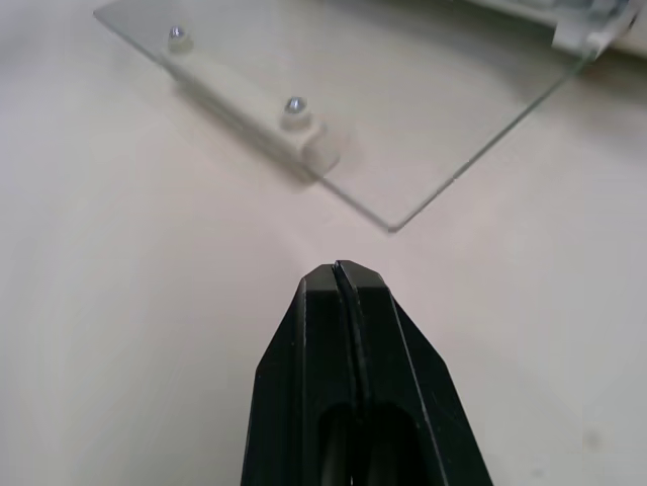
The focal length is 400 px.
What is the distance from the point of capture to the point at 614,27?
0.160 m

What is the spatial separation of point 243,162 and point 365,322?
0.137 meters

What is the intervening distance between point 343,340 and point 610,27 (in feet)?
0.593

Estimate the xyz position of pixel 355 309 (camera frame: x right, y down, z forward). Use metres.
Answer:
(0.007, 0.012, 0.070)

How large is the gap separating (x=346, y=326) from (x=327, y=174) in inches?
4.50

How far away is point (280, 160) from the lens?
0.184 meters

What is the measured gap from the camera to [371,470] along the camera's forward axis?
60 mm

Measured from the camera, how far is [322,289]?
7.7 cm

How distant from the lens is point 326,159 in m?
0.179

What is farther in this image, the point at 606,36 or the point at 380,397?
the point at 606,36

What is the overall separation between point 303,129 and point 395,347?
0.436 feet

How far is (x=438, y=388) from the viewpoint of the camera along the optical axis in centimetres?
6.1

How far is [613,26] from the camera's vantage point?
0.525ft

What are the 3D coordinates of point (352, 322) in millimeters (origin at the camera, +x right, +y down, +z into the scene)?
(6, 14, 68)

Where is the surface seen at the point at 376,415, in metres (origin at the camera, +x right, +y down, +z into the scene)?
(0.009, 0.025, 0.058)

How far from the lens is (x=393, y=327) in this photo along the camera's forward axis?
67mm

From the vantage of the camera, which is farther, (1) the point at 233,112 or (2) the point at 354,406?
(1) the point at 233,112

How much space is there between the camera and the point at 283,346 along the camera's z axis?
67mm

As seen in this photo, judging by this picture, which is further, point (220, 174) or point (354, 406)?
point (220, 174)

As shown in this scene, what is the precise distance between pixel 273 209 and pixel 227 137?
5.6 centimetres

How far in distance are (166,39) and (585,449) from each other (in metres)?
0.303
